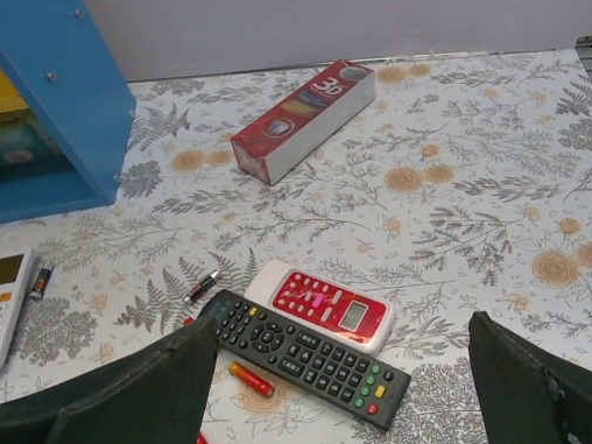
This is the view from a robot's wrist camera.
Find which of the black remote at (312, 360) and the red box lies farther from the camera.
[A] the red box
[B] the black remote
Answer: A
What's the grasp width for the red box?
[A] 3.5 cm
[B] 6.8 cm
[C] 13.3 cm
Answer: B
Give the depth of the red-and-white remote at (324, 305) relative to the camera.
[A] 39.7 cm
[B] 75.5 cm
Answer: A
